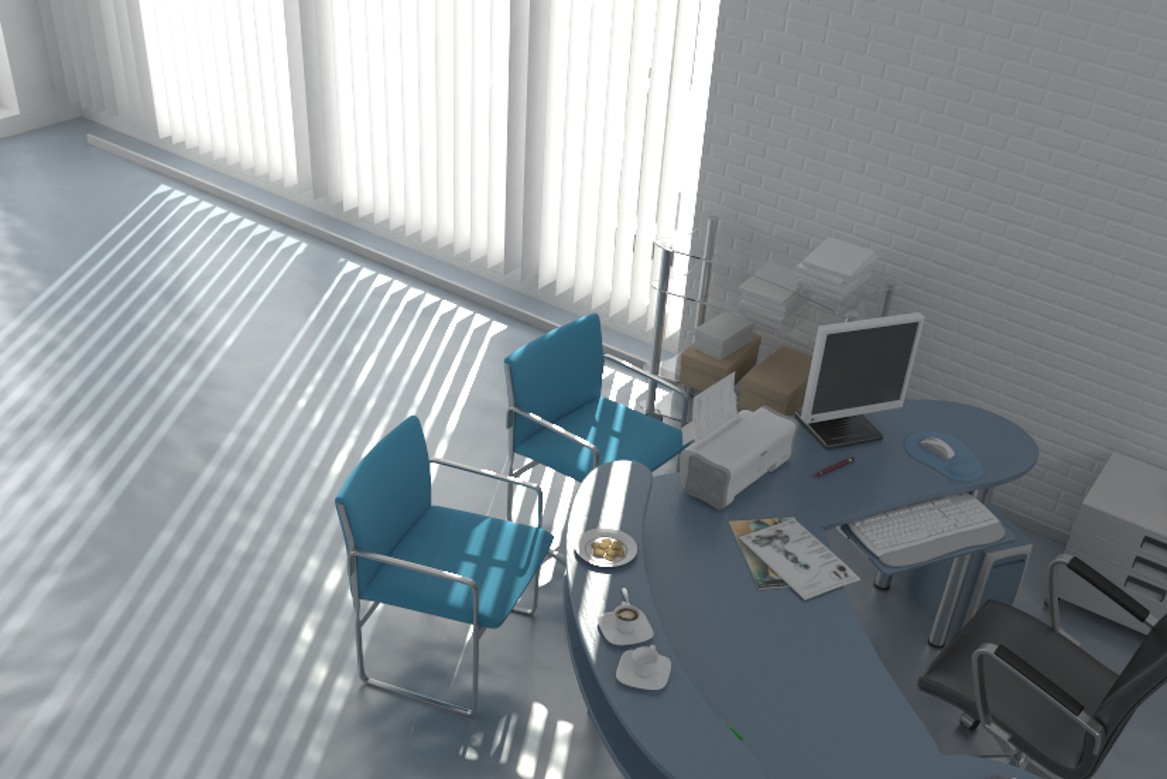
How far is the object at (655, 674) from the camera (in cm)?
285.9
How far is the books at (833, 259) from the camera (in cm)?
466.9
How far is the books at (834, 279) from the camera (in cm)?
470.1
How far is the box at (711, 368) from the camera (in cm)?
514.9
